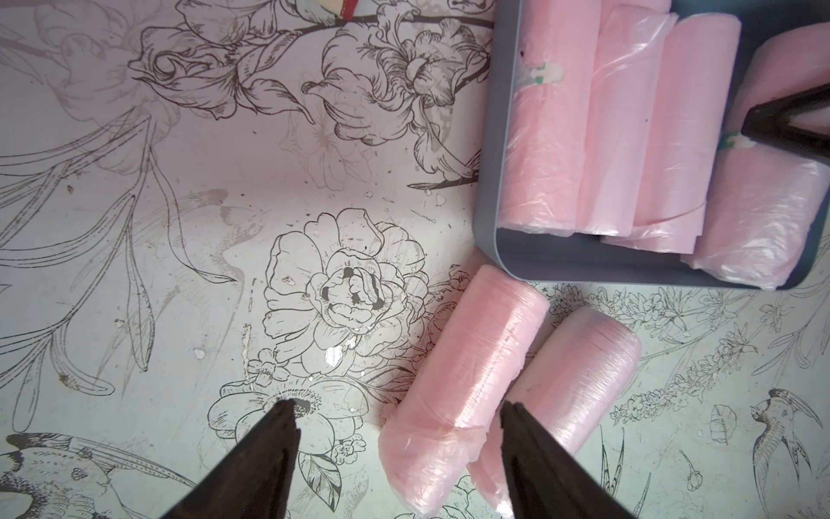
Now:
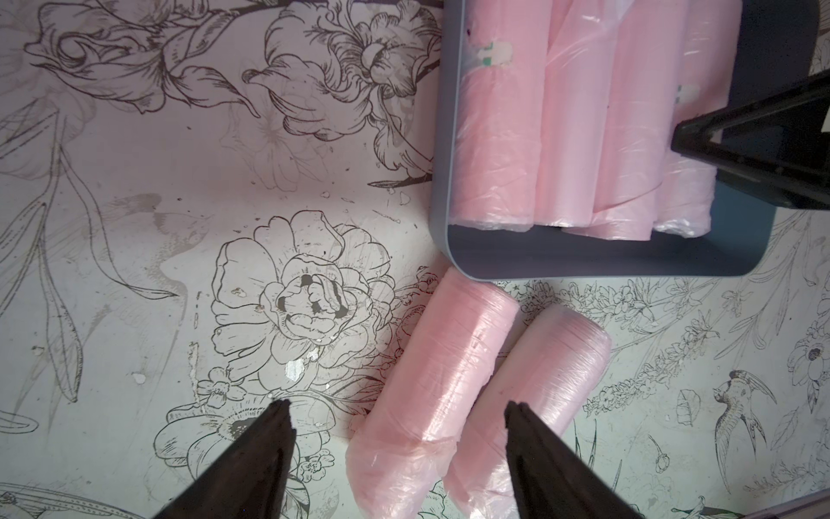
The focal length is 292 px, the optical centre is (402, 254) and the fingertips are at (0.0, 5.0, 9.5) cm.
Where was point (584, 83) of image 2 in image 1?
[627, 100]
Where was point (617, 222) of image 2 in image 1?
[669, 236]
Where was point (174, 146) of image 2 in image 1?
[241, 148]
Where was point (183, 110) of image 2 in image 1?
[251, 117]
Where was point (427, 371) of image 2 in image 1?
[459, 361]
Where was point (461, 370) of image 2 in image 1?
[493, 362]
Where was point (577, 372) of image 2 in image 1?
[606, 372]
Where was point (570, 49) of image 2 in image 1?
[613, 69]
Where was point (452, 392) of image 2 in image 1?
[484, 382]
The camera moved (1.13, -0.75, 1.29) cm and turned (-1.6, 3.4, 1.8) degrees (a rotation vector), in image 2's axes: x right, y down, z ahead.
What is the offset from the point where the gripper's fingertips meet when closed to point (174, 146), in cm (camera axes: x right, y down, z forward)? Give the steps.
Match in image 1: (241, 148)
Lens distortion: small
Corrected for the turn = (241, 148) rotated by (1.6, -3.4, -1.8) degrees = (212, 140)
Parallax in x = 212 - 174 = 38 px
Pixels from centre = 212 - 402 = -190 px
Depth = (focal length * move right - pixels from centre * move ahead) / parallax = (292 * 1.13 - (-190) * 1.29) / 38 = (329.96 - (-245.1)) / 38 = 575.06 / 38 = 15.1 cm
Right of the camera ≈ -11.8 cm
Down from the camera ≈ -5.2 cm
From the fingertips = (right, down, depth) - fingertips = (-11.8, -5.2, 15.1) - (0.0, 5.0, 9.5) = (-11.8, -10.2, 5.6) cm
Between the fingers? no
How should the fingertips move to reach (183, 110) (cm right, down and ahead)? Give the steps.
Match in image 1: (251, 117)
Lens distortion: small
Corrected for the turn = (251, 117) rotated by (1.6, -3.4, -1.8) degrees = (221, 107)
Parallax in x = 221 - 183 = 38 px
Pixels from centre = 221 - 402 = -181 px
Depth = (focal length * move right - pixels from centre * move ahead) / parallax = (292 * 1.13 - (-181) * 1.29) / 38 = (329.96 - (-233.49)) / 38 = 563.45 / 38 = 14.8 cm
Right of the camera ≈ -11.1 cm
Down from the camera ≈ -6.8 cm
From the fingertips = (right, down, depth) - fingertips = (-11.1, -6.8, 14.8) - (0.0, 5.0, 9.5) = (-11.1, -11.8, 5.3) cm
Between the fingers? no
